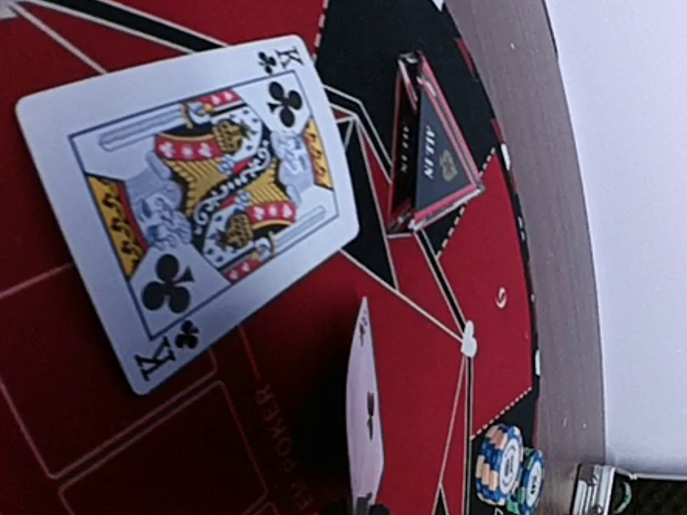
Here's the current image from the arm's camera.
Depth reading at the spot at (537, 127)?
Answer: The z-distance from the camera to the spot at (537, 127) is 33.5 centimetres.
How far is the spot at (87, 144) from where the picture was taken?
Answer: The image puts the spot at (87, 144) at a depth of 9.0 centimetres.
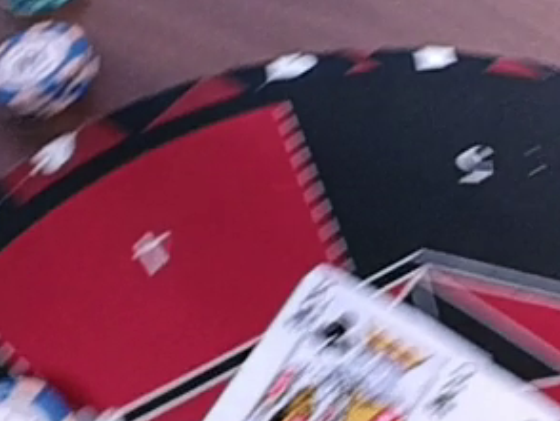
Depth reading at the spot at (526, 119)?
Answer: The z-distance from the camera to the spot at (526, 119) is 23.3 centimetres.
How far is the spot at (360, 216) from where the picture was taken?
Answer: The image puts the spot at (360, 216) at a depth of 21.0 centimetres.
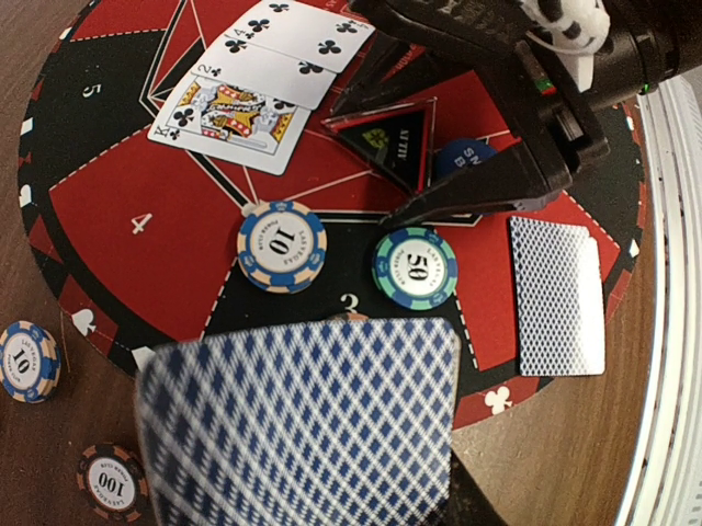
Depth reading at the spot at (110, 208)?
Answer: The z-distance from the camera to the spot at (110, 208) is 16.3 centimetres.
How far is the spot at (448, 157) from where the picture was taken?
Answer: The image puts the spot at (448, 157) at a depth of 19.6 centimetres.
